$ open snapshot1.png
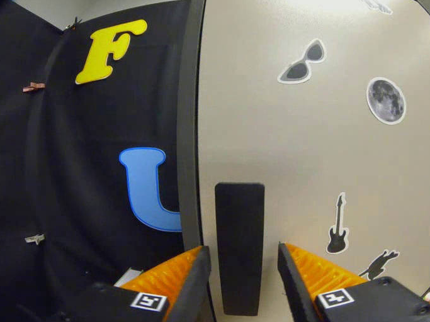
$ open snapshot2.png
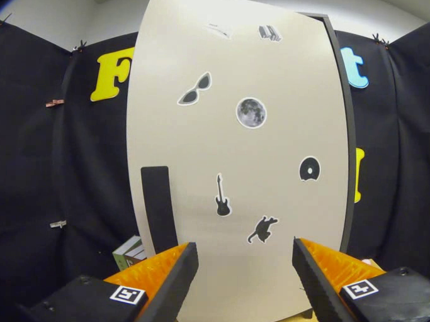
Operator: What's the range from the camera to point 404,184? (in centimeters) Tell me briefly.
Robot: Along the camera's viewing axis, point 404,184 is 69.8 cm out.
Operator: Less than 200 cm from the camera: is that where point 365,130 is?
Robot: Yes.
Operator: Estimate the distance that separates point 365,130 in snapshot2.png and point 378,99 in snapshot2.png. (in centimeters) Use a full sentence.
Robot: In the real scene, point 365,130 in snapshot2.png and point 378,99 in snapshot2.png are separated by 20.8 cm, point to point.
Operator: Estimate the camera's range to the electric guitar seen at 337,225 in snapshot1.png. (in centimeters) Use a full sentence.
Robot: The depth of the electric guitar seen at 337,225 in snapshot1.png is 13.7 cm.
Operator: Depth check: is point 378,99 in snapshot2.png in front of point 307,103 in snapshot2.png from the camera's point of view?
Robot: No.
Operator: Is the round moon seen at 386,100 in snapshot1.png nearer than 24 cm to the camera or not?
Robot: Yes.
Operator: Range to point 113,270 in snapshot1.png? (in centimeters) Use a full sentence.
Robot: Point 113,270 in snapshot1.png lies at roughly 60.0 cm from the camera.
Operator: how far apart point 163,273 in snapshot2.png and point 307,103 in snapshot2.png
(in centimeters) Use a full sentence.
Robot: The Euclidean distance from point 163,273 in snapshot2.png to point 307,103 in snapshot2.png measures 30.8 cm.
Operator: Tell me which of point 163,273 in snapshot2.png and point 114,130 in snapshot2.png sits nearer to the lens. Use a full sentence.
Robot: From the camera's viewpoint, the closer of point 163,273 in snapshot2.png and point 114,130 in snapshot2.png is point 163,273 in snapshot2.png.
